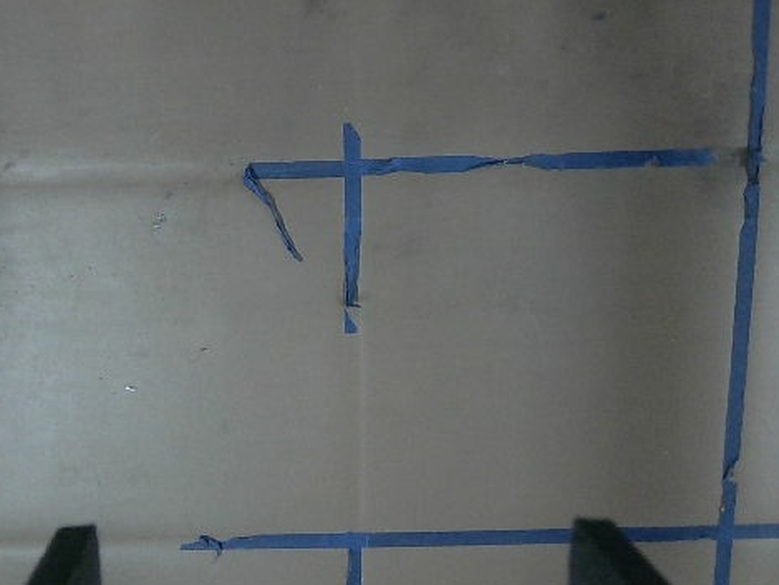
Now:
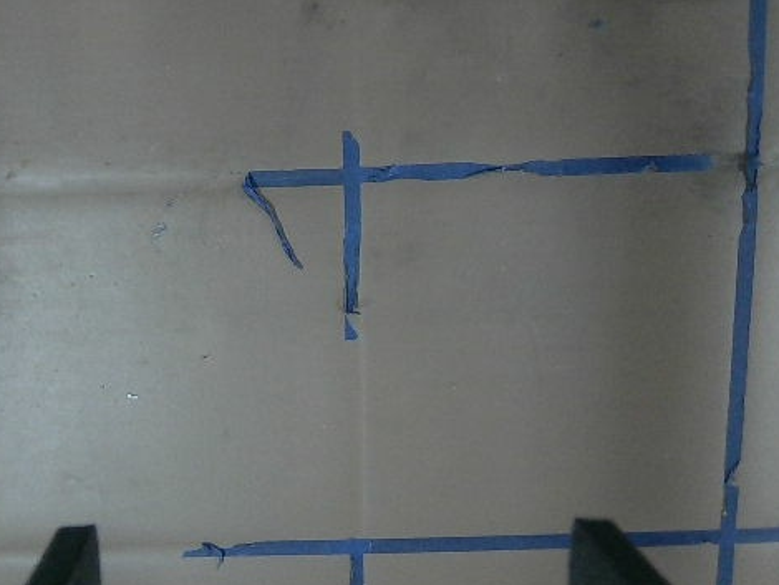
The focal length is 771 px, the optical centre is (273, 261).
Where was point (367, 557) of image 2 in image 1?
[365, 551]
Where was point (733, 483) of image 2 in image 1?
[732, 479]
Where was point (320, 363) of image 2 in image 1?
[320, 356]
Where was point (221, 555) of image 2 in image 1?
[218, 549]
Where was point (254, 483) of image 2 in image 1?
[252, 476]
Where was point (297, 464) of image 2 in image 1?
[295, 458]
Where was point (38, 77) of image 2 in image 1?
[38, 66]
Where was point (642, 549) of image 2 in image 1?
[641, 547]
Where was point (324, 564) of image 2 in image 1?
[321, 557]
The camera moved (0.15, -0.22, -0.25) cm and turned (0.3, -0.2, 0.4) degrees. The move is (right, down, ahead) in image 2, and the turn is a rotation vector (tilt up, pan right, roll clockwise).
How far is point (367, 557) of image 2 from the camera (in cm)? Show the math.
Match in image 1: (365, 551)
Lens distortion: small
Without the rotation = (365, 551) rotated by (-0.3, 0.2, -0.4) degrees = (370, 555)
Disparity in x = 370 − 367 = 3 px, too small to triangulate
Depth ≈ 50.3 cm
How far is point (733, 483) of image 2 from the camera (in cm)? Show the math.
Match in image 1: (732, 479)
Lens distortion: small
Without the rotation = (732, 479) rotated by (-0.3, 0.2, -0.4) degrees = (738, 481)
Disparity in x = 738 − 733 = 5 px, too small to triangulate
Depth ≈ 49.0 cm
